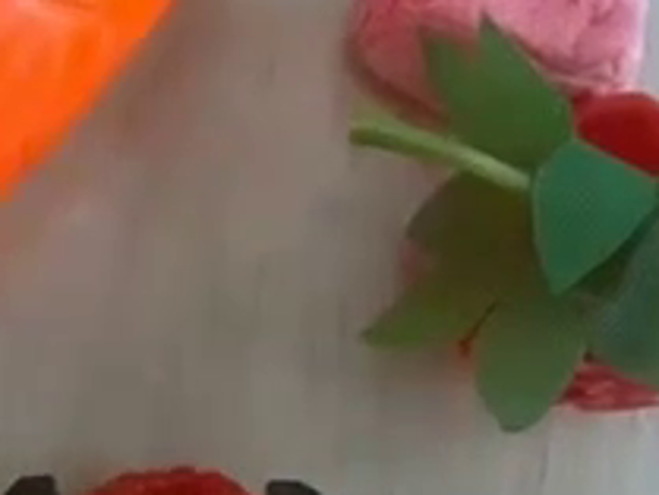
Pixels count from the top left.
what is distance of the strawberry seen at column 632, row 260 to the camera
around 3.8 inches
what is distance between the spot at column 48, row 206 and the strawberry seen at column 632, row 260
around 2.3 inches
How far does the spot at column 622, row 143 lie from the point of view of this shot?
around 4.1 inches
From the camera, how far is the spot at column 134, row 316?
around 4.5 inches
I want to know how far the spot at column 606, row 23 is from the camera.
around 4.5 inches
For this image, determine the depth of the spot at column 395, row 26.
around 4.4 inches
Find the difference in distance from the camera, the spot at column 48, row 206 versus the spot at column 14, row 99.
around 1.1 inches
